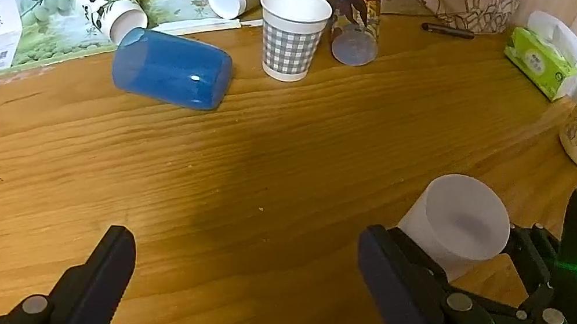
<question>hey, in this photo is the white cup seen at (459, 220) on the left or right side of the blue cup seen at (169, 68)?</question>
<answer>right</answer>
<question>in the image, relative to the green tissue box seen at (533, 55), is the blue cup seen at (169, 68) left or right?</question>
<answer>left</answer>
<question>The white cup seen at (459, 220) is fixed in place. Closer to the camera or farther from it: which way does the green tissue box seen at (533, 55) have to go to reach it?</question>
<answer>closer</answer>
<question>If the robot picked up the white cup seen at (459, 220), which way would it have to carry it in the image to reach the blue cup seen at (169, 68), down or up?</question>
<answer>up</answer>
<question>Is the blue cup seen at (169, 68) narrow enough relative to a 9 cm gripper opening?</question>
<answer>yes</answer>
